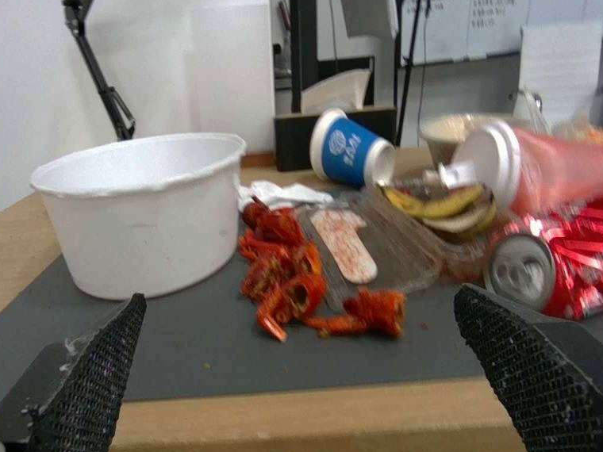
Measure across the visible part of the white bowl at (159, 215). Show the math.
True span ≈ 17.3 cm
Edges: (55, 232), (236, 203)
Apparent span = √((236 - 55)² + (232 - 203)²) = 183 px
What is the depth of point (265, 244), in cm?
41.4
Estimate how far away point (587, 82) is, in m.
2.278
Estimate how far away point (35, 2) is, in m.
0.730
